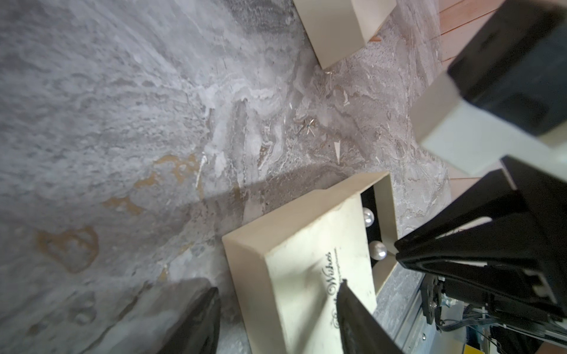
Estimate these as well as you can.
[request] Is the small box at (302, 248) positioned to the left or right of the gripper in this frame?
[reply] I'd say right.
